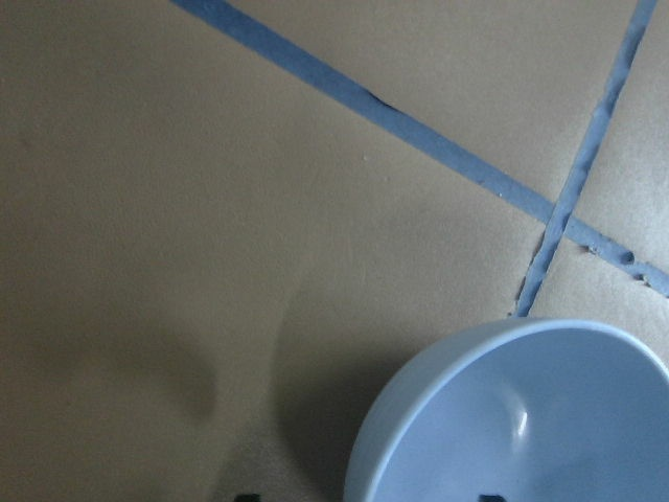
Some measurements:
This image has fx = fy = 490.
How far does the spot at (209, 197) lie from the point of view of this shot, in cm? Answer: 17.4cm
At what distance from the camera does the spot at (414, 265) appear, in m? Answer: 0.201m
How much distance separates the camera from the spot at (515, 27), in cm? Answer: 20.5cm
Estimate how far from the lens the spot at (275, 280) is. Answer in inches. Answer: 7.2in
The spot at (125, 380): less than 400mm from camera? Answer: Yes
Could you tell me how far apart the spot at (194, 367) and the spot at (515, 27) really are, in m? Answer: 0.189m
